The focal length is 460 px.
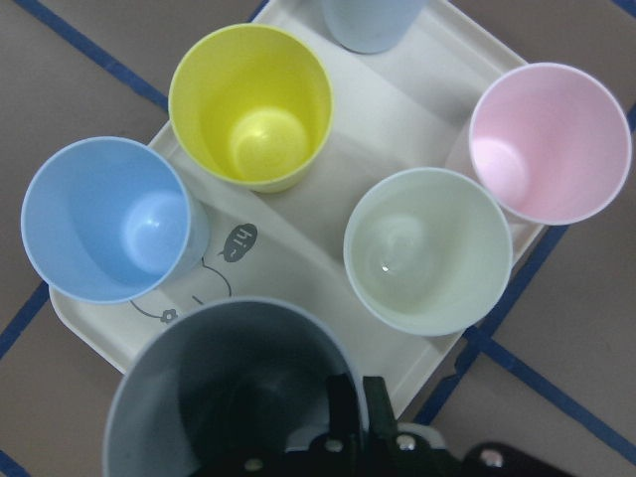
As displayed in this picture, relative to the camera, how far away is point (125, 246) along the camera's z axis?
0.883ft

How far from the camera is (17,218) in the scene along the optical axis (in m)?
0.28

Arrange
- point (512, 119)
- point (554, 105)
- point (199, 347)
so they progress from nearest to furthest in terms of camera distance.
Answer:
point (199, 347)
point (554, 105)
point (512, 119)

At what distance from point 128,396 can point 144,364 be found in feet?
0.04

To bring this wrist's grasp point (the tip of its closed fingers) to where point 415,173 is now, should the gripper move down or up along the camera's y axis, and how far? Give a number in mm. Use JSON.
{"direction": "up", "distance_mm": 89}

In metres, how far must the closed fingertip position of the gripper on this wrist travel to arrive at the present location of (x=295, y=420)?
0.07

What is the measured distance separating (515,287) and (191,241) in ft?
0.65

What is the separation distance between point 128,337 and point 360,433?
20.3cm

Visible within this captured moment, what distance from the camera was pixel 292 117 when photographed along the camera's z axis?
0.929 feet

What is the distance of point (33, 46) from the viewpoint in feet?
0.96

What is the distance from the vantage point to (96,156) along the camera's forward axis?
0.22 metres

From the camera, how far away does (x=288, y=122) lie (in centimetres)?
28.5

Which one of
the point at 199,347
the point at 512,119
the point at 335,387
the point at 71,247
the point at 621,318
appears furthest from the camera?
the point at 621,318

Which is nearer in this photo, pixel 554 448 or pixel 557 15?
pixel 554 448

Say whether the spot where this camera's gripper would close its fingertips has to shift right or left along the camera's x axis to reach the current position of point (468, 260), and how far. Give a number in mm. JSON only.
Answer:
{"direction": "right", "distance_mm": 64}

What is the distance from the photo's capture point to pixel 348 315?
0.28 meters

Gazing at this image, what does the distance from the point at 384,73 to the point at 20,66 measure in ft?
0.76

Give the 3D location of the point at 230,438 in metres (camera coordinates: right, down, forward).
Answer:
(-0.044, 0.096, 0.219)

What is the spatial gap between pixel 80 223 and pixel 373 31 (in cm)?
19.4

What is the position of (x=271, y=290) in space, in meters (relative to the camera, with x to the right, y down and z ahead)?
(-0.031, 0.033, 0.284)

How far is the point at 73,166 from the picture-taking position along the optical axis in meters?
0.21

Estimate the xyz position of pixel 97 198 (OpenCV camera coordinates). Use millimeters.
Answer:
(-118, -21, 241)

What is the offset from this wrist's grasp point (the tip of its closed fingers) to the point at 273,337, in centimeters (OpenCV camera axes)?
(-3.3, -1.5, 3.8)

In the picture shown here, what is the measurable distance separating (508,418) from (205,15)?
31.9 cm

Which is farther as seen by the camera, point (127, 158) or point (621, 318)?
point (621, 318)

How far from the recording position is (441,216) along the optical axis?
24.6cm

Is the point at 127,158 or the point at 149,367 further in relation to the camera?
the point at 127,158
